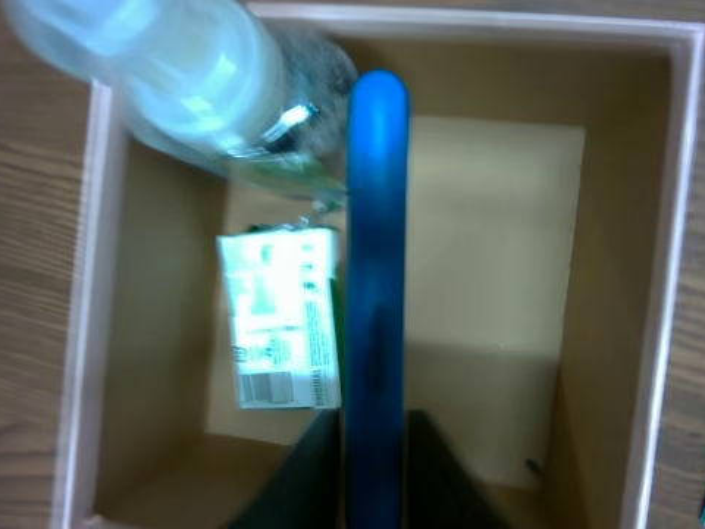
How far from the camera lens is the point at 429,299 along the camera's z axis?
0.800 feet

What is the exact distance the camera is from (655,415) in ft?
0.44

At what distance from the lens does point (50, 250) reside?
0.28 metres

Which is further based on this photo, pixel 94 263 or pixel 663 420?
pixel 663 420

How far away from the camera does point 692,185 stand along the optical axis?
0.730ft

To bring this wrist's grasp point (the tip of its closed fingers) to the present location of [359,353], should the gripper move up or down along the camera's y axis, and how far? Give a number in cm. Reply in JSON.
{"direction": "up", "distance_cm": 1.9}

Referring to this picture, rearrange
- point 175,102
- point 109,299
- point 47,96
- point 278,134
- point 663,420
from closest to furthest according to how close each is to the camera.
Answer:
1. point 175,102
2. point 278,134
3. point 109,299
4. point 663,420
5. point 47,96

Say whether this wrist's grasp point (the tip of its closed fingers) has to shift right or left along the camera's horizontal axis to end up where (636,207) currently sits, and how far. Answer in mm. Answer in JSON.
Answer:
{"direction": "right", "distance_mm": 93}

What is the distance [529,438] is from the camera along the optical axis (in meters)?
0.23

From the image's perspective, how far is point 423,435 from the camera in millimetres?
79

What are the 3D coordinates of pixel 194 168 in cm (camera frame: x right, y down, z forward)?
(-7.2, -4.4, 22.0)

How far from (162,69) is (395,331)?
8.8 cm

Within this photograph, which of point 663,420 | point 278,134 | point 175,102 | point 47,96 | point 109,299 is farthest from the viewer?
point 47,96

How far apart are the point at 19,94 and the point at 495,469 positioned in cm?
34.3

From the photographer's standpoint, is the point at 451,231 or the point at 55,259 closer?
the point at 451,231

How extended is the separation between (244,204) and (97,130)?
0.341 ft

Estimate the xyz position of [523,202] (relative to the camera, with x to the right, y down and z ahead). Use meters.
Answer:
(0.086, -0.031, 0.236)

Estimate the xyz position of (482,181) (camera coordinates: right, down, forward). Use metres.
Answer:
(0.066, -0.042, 0.239)

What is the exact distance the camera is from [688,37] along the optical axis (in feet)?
0.42

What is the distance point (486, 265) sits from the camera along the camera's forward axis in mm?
239

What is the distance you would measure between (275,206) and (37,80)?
16.7 cm

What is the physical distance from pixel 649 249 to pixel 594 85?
0.07m

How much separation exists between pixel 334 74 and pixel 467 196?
0.371ft

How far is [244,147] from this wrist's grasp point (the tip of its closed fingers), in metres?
0.10

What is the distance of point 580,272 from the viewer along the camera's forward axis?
0.21 metres

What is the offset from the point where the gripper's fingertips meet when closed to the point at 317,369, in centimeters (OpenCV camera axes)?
(-1.8, 1.5, 13.1)

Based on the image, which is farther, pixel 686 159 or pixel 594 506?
pixel 594 506
